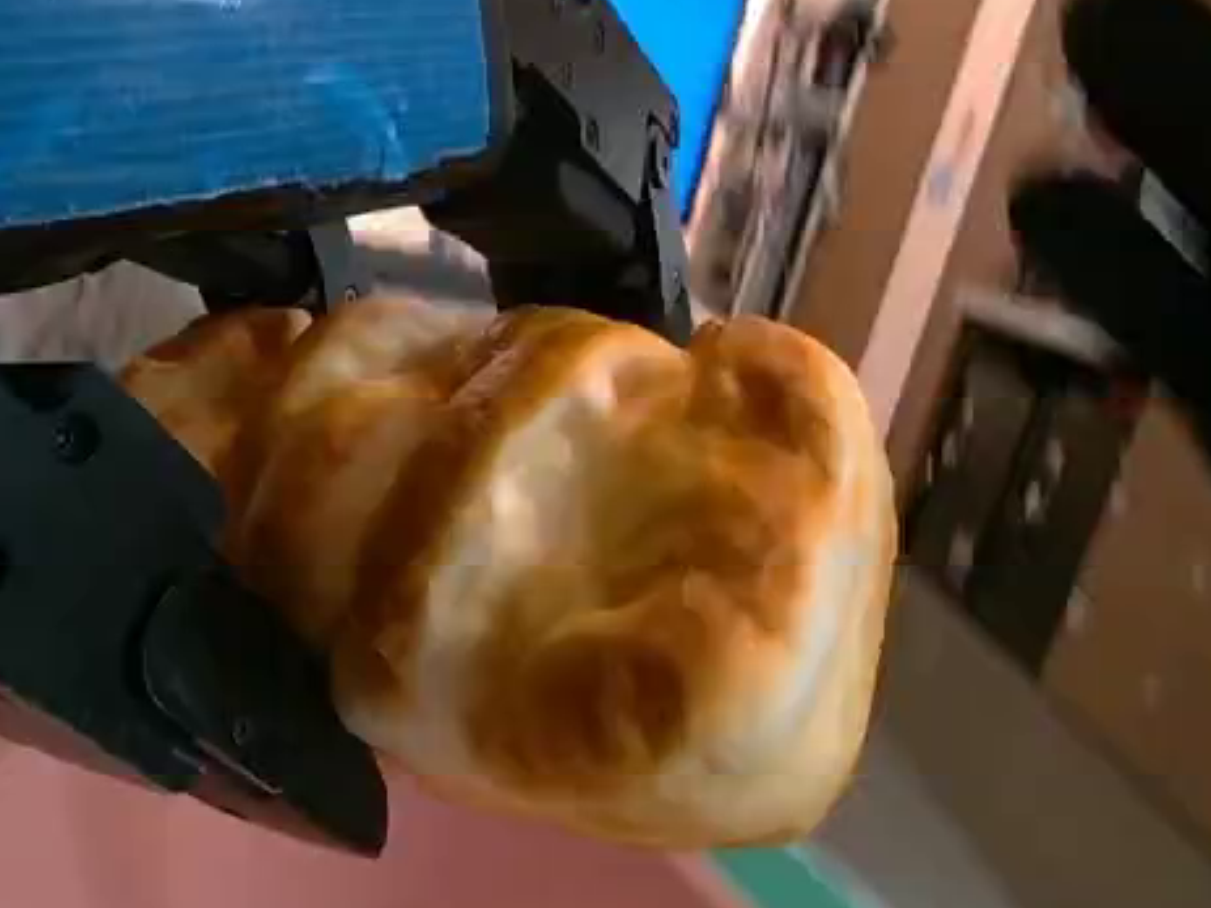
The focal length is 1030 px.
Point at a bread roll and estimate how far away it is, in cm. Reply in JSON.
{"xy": [571, 563], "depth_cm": 9.0}
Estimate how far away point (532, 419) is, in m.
0.094
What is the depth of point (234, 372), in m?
0.118
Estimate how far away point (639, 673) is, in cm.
8.1
